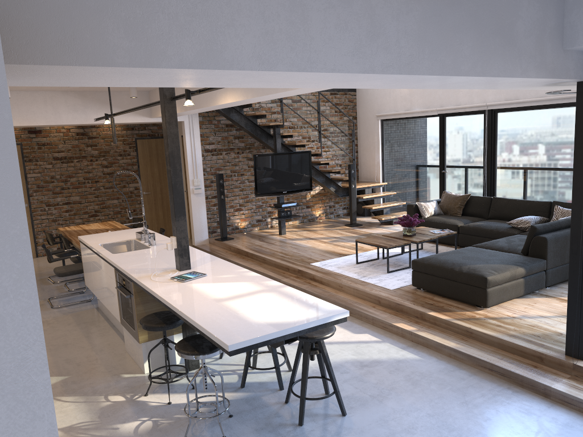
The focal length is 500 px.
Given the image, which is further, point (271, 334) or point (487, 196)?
point (487, 196)

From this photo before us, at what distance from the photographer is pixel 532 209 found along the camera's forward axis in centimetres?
727

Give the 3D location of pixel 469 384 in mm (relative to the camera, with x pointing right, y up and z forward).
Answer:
(1388, -1238, 3938)

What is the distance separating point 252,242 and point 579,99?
6028 millimetres

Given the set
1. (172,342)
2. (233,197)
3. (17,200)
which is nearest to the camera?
(17,200)

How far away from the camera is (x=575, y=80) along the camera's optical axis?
3434 mm

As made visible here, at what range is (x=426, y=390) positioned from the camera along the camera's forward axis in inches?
153

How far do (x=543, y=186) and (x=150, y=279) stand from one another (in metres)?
6.26

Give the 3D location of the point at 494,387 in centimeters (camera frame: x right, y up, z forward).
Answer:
(156, -124, 387)

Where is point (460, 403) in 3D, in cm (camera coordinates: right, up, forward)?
(123, -129, 367)

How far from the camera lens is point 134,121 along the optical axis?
846 cm

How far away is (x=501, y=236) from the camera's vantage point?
6.94m

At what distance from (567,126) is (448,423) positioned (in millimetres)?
5567

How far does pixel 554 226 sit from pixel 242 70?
4.78m

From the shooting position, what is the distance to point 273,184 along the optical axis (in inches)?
353

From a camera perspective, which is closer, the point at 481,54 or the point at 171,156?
the point at 481,54

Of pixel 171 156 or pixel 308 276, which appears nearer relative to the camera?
pixel 171 156

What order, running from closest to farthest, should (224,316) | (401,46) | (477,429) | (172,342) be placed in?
(401,46) < (224,316) < (477,429) < (172,342)

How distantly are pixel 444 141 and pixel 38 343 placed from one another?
896 centimetres

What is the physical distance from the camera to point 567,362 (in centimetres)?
381

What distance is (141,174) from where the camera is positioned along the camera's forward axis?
34.0 ft

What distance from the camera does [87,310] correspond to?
625 cm

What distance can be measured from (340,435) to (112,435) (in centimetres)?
158
